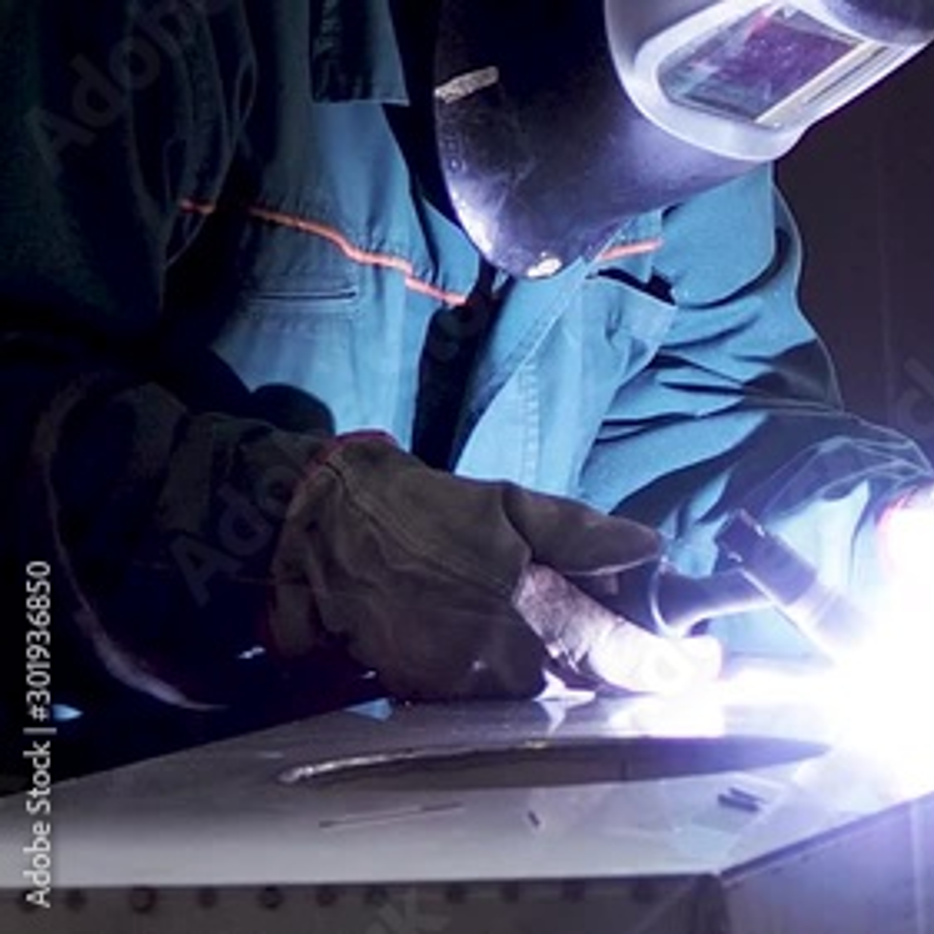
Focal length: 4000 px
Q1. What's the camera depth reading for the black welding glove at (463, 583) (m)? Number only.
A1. 2.23

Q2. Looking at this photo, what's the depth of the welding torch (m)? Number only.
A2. 2.32

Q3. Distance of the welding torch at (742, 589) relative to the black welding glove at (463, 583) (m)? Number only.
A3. 0.18

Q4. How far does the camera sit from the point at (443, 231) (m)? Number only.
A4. 2.65

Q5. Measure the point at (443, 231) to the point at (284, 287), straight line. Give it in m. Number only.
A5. 0.14

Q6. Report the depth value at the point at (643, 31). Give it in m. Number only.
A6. 2.41

